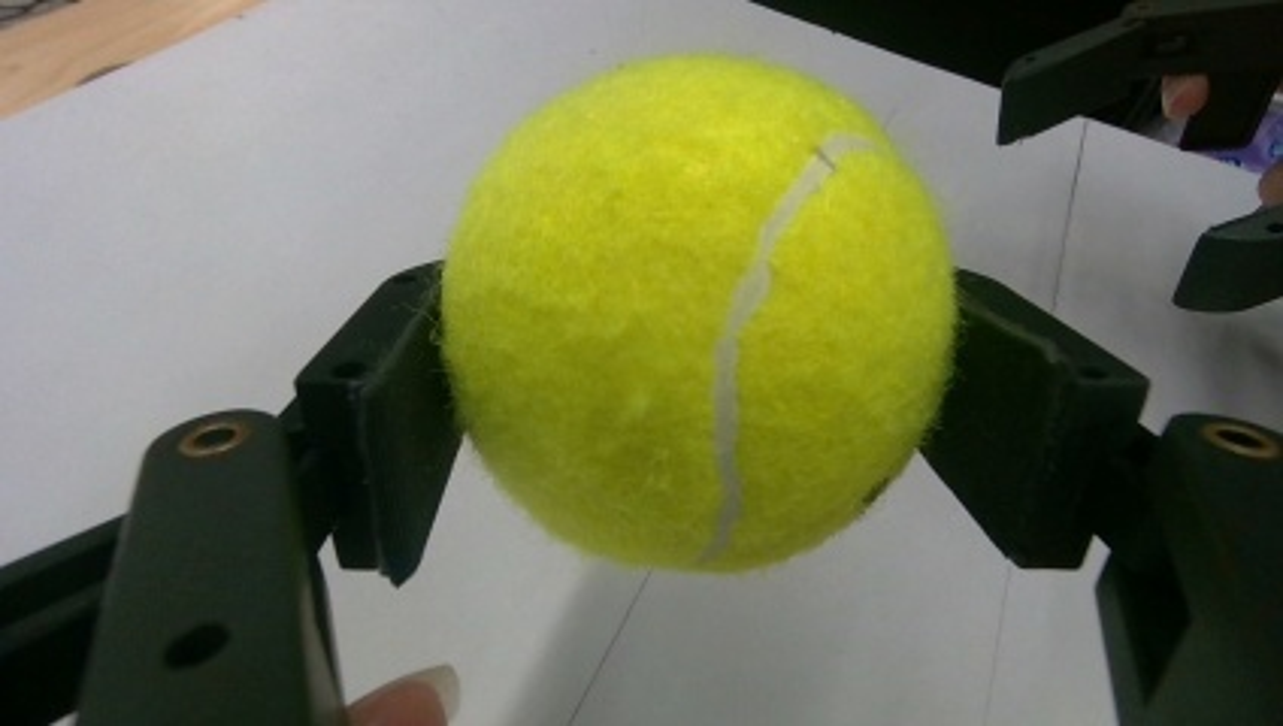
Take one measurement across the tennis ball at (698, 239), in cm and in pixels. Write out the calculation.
Physical size ≈ 5.2 cm
Edge pixels: (698, 58), (698, 570)
Apparent size = 570 − 58 = 512 px
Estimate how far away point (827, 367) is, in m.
0.057
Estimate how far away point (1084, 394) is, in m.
0.064
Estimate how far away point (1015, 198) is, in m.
0.305
